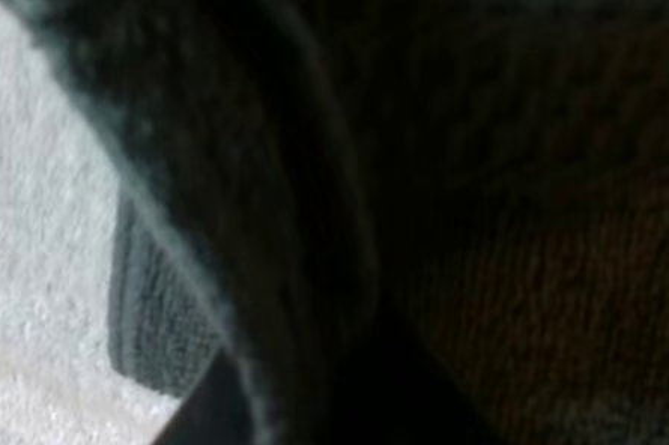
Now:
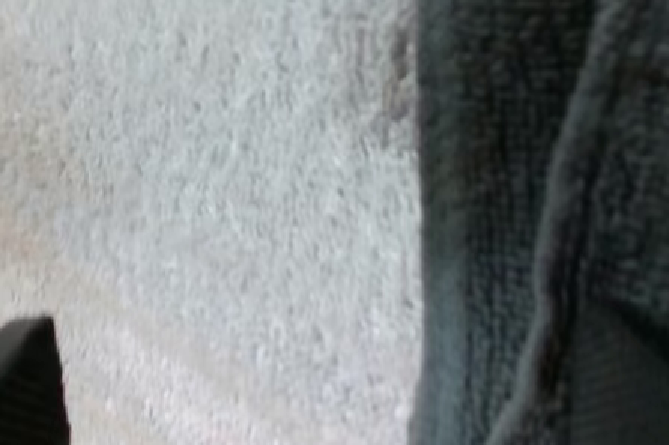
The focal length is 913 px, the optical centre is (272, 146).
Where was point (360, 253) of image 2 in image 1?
[94, 228]
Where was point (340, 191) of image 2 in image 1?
[74, 182]
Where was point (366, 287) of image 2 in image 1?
[100, 255]
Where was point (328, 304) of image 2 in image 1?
[75, 275]
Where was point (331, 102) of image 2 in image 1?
[58, 113]
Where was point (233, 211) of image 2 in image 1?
out of view
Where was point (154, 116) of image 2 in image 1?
out of view
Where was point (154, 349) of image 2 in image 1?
out of view
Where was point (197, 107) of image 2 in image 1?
out of view
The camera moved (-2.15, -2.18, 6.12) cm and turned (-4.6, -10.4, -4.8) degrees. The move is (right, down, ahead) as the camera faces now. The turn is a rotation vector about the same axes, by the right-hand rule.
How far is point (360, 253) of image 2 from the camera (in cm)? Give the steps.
Same point in image 1: (94, 228)
Lens distortion: small
With the camera's turn undone = (94, 228) rotated by (4.6, 10.4, 4.8) degrees = (259, 146)
Disparity in y = 146 - 253 = -107 px
Pixels from centre = 146 - 146 = 0 px
Depth = (focal length · move down - pixels from centre · move ahead) / disparity = (913 · (-2.18) - 0 · 6.12) / (-107) = (-1990.34 - 0) / (-107) = -1990.34 / (-107) = 18.6 cm
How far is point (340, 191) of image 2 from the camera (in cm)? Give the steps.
Same point in image 1: (74, 182)
Lens distortion: small
With the camera's turn undone = (74, 182) rotated by (4.6, 10.4, 4.8) degrees = (243, 99)
Disparity in x = 243 - 340 = -97 px
Pixels from centre = 243 - 272 = -29 px
Depth = (focal length · move right - pixels from centre · move ahead) / disparity = (913 · (-2.15) - (-29) · 6.12) / (-97) = (-1962.95 - (-177.48)) / (-97) = -1785.47 / (-97) = 18.4 cm
